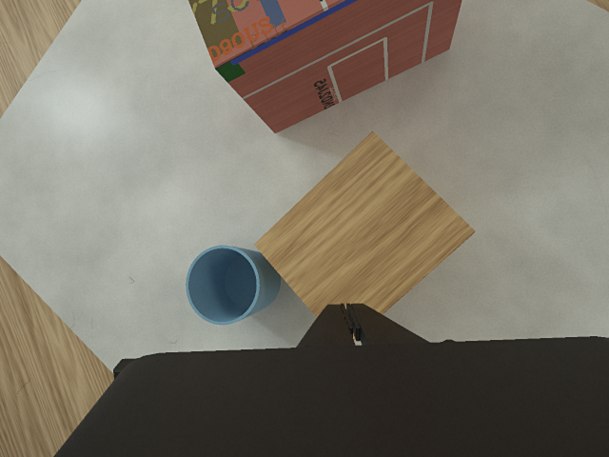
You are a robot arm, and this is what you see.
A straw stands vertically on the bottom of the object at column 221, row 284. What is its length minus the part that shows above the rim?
around 4.2 cm
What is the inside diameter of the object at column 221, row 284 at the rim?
around 3.7 cm
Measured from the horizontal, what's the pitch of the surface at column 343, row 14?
around 90°
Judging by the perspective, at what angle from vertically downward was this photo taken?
around 13°
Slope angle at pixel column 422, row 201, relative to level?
around 0°
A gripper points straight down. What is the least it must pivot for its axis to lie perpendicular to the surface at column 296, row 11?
around 0°
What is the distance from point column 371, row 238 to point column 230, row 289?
around 10.2 cm
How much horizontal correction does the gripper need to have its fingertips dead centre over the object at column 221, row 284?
around 6.7 cm
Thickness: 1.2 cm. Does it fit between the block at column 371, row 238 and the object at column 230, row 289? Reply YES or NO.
NO
